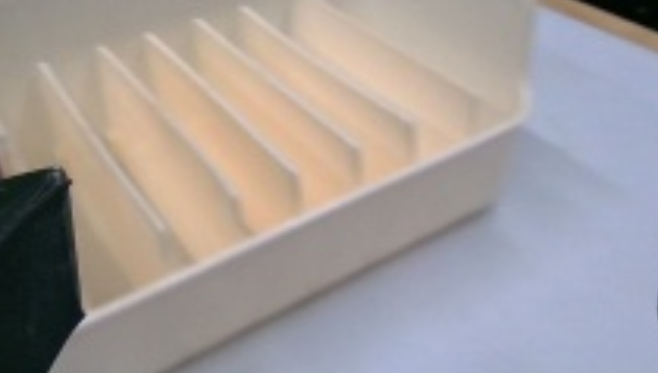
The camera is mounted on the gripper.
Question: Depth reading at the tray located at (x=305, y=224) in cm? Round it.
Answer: About 22 cm.

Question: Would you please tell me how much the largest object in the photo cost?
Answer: I'm sorry, but its price can't be determined from the photo.

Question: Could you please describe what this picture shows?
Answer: The picture shows a slightly blurry close-up of a cream-white container with several thin parallel dividers, resting on a pale bluish-white surface, with a dark angular object at the left edge.

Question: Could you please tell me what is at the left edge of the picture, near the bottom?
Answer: It is a dark, nearly black object with angular edges, possibly part of the gripper.

